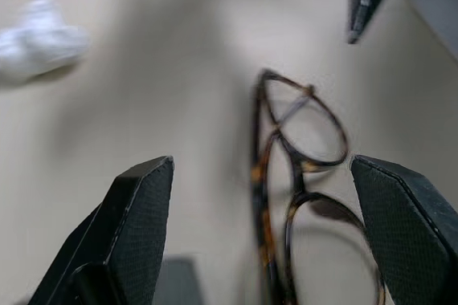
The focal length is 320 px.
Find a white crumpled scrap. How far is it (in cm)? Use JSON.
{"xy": [34, 47], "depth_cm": 18.5}
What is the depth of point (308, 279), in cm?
12.2
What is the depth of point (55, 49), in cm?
18.9
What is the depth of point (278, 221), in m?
0.134
